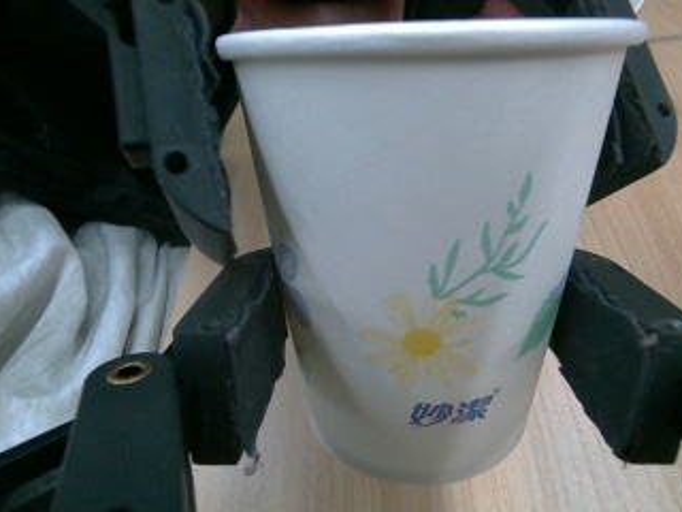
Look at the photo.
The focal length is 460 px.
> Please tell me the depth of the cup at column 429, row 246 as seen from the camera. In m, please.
about 0.065 metres
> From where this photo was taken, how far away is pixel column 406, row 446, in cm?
about 8.6 centimetres
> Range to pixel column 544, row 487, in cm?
about 17.8 centimetres
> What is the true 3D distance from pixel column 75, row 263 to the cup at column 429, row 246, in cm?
about 27.0 centimetres
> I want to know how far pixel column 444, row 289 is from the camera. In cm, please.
about 6.8 centimetres
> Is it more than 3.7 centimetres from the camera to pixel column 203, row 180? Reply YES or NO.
YES
